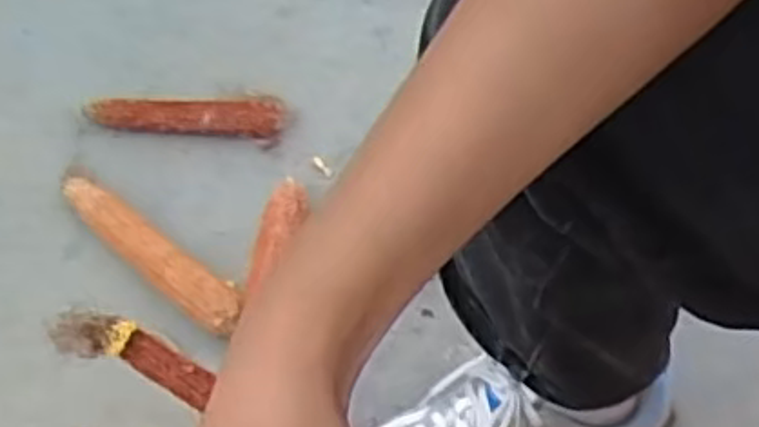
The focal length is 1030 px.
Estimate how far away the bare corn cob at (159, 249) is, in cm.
82.8
